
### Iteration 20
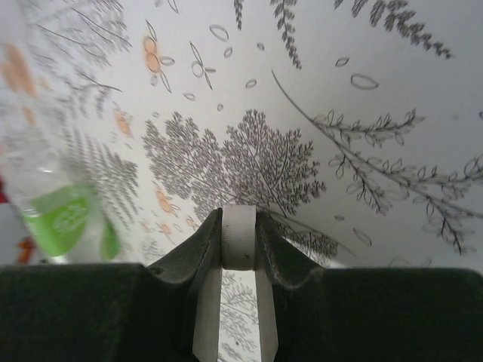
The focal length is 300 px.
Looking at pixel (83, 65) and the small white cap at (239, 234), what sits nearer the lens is the small white cap at (239, 234).
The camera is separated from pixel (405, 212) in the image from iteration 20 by 10.1 cm.
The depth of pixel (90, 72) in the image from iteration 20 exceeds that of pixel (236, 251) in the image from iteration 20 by 6.0 cm.

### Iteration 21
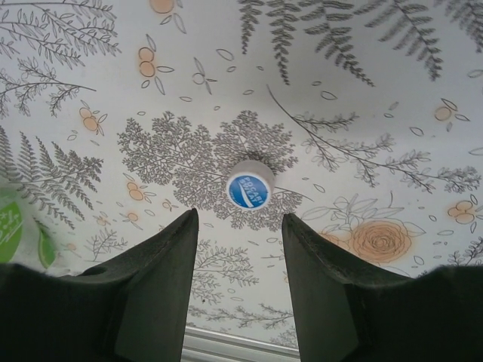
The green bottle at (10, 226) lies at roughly 23.4 cm from the camera.
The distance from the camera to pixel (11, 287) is 3.4 cm.

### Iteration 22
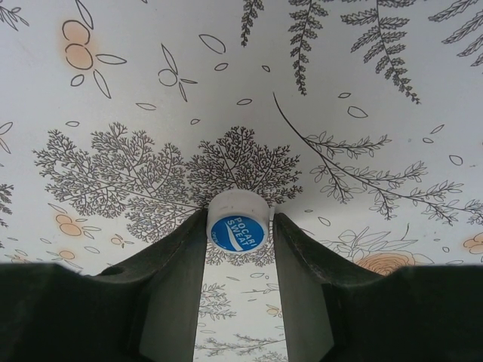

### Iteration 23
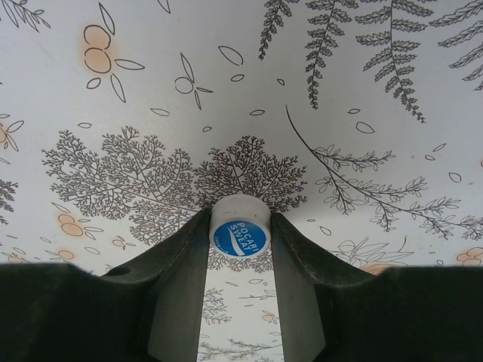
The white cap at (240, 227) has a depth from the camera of 13.5 cm.

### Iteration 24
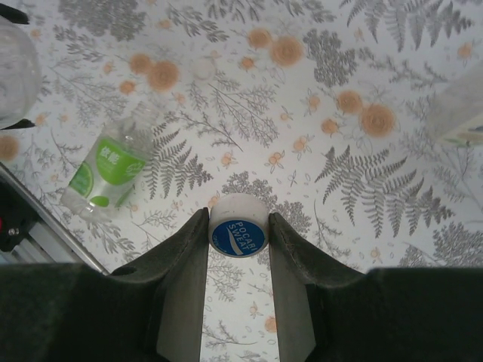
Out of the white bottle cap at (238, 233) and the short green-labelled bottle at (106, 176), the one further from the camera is the short green-labelled bottle.
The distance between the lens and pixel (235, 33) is 40.4 cm.

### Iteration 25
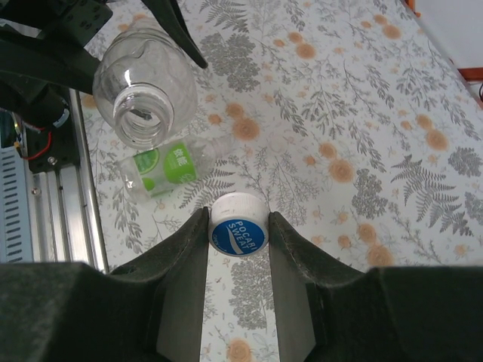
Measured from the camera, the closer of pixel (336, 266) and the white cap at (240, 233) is pixel (336, 266).
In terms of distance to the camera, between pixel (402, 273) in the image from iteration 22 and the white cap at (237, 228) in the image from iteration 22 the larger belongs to the white cap at (237, 228) in the image from iteration 22.
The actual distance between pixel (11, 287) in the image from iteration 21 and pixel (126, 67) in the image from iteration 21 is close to 16.6 cm.
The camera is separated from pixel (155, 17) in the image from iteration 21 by 15.6 cm.
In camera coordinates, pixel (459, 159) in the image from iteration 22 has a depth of 12.6 cm.
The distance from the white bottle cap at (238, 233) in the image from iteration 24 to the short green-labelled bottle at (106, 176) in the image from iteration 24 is 27.1 cm.
